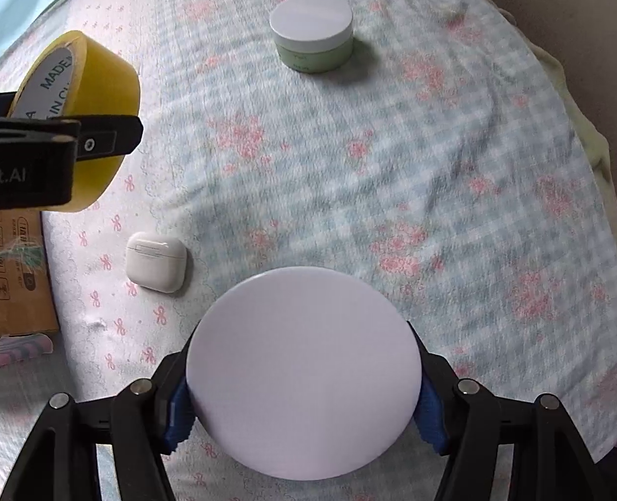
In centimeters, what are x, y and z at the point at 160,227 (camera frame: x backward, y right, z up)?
(-28.2, -14.9, 2.3)

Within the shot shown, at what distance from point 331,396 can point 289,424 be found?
0.049 ft

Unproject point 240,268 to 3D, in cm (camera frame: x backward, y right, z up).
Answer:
(-25.5, -5.8, -1.5)

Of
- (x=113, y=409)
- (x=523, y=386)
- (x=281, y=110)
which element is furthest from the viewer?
(x=281, y=110)

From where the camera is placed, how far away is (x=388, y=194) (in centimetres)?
22.4

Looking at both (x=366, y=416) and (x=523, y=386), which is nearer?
(x=366, y=416)

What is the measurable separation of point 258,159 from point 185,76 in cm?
15.8

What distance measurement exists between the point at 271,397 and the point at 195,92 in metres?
0.314

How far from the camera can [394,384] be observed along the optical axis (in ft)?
0.274

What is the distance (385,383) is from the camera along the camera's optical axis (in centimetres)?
8.4

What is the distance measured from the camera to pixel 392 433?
0.079m

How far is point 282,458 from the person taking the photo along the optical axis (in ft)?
0.251

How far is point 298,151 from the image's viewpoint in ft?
0.812

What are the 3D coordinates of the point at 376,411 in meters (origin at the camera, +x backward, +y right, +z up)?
(-0.081, 0.021, -0.048)

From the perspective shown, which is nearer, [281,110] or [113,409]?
[113,409]

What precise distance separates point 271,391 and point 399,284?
0.519ft

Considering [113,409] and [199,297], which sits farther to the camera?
[199,297]

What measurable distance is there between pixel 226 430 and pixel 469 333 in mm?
190

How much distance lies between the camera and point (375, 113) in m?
0.231

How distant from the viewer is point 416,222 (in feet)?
0.715

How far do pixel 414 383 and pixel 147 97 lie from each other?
15.49 inches

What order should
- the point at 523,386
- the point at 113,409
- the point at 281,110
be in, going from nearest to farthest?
the point at 113,409 < the point at 523,386 < the point at 281,110

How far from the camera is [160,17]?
320 mm
